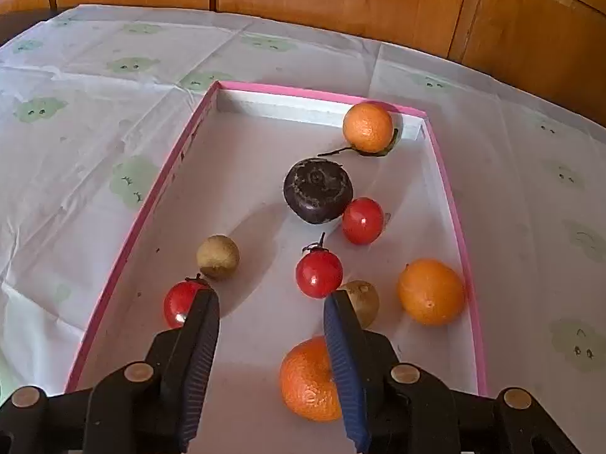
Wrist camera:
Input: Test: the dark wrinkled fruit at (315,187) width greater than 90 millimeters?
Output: No.
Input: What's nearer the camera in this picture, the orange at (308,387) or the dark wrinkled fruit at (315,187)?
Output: The orange is in front.
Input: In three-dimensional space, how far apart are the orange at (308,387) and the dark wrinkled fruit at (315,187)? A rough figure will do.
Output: Around 0.13 meters.
